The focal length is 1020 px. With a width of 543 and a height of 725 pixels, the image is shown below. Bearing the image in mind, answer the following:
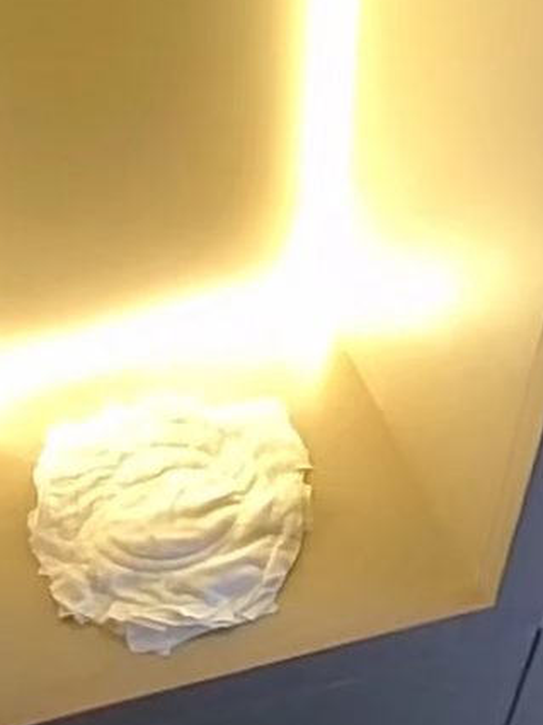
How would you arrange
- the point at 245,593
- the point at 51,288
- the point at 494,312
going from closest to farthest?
the point at 245,593, the point at 494,312, the point at 51,288

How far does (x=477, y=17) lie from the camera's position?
2.119ft

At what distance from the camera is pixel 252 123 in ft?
2.83

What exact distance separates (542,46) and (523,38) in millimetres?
12

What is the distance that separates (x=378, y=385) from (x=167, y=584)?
0.23 m

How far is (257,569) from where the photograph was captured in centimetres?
62.5

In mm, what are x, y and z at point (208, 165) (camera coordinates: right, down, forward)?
(-54, -157, 866)

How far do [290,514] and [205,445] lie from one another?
0.261 feet

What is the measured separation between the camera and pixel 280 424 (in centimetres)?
71.5

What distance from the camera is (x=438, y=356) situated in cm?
73.8

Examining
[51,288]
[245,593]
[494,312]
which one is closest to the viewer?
[245,593]

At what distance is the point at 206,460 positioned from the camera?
0.68m

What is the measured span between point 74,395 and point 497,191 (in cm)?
34.2

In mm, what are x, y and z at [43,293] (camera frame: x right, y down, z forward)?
(-186, -55, 834)

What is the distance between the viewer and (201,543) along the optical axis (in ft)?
2.06

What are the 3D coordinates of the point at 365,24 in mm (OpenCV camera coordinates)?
(54, -202, 670)

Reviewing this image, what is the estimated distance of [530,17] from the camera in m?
0.64

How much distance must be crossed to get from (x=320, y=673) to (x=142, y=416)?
0.32m

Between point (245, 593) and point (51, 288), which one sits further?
point (51, 288)

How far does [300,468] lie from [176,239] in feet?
0.90

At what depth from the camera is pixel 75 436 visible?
27.71 inches

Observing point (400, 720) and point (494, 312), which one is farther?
point (400, 720)
